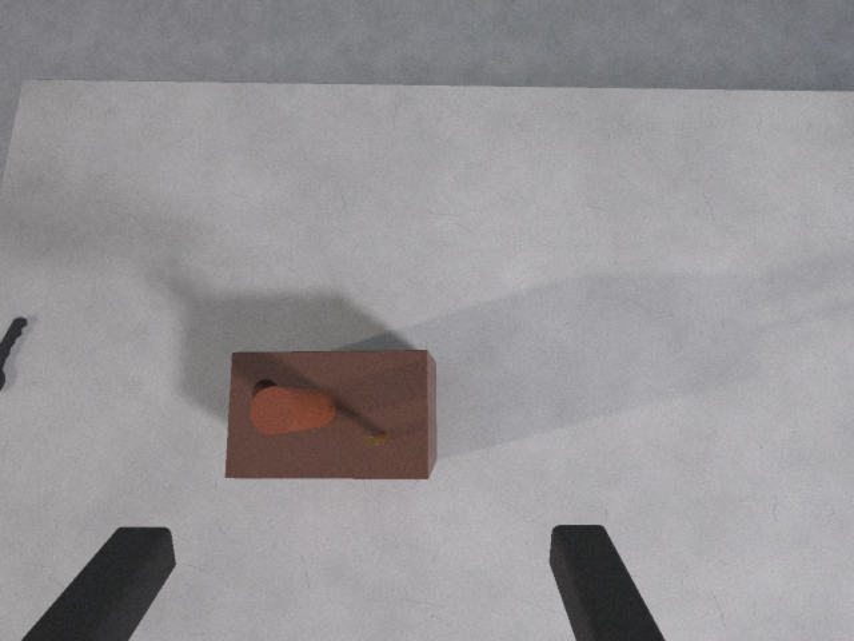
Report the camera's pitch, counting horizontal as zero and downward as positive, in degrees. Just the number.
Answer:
80
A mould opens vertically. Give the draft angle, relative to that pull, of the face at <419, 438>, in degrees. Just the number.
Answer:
89
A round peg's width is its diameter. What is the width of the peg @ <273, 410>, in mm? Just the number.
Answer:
16
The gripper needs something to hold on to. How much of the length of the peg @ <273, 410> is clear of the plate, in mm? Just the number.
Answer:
53
